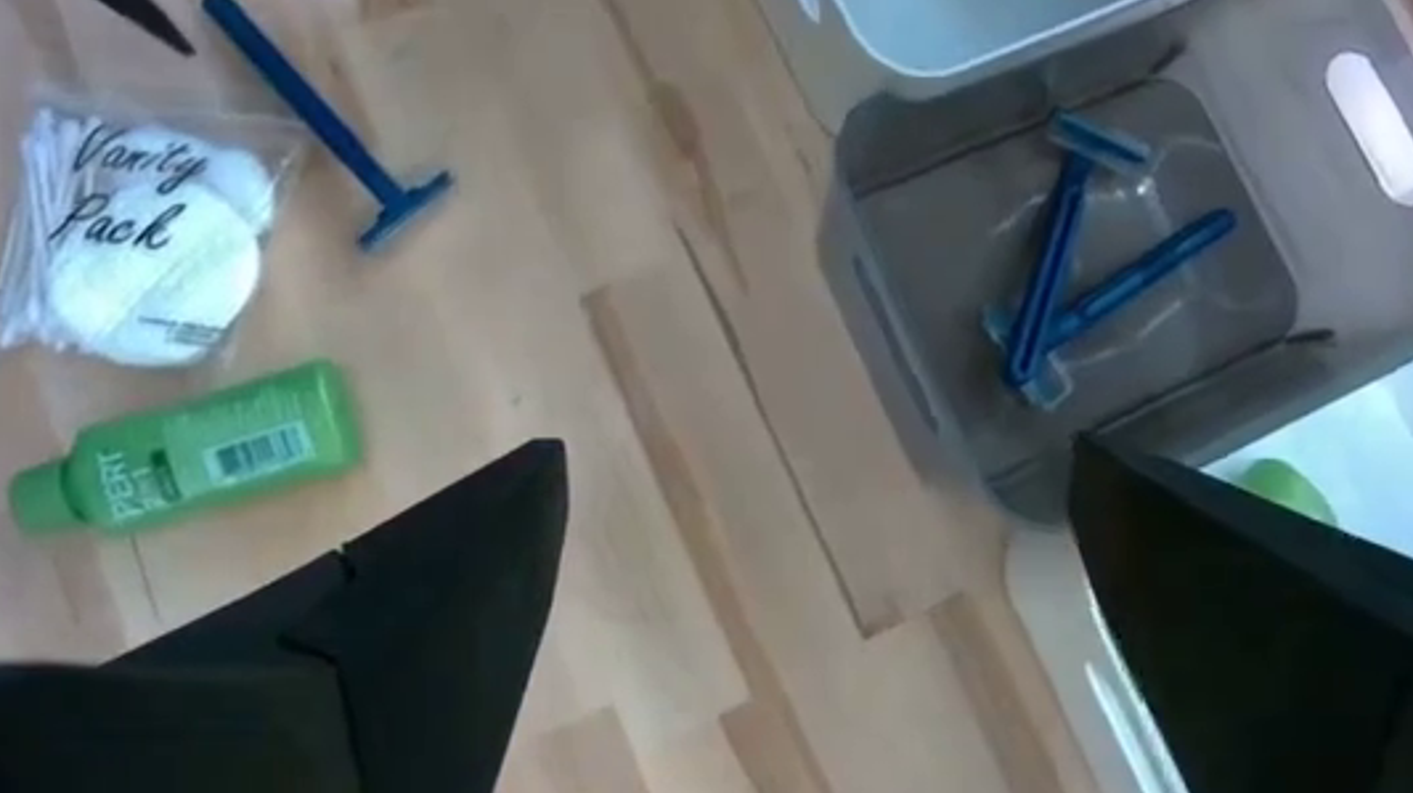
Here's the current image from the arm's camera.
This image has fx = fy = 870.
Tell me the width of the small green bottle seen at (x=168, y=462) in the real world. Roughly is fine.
Roughly 3 cm.
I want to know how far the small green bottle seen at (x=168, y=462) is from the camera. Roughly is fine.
Roughly 26 cm.
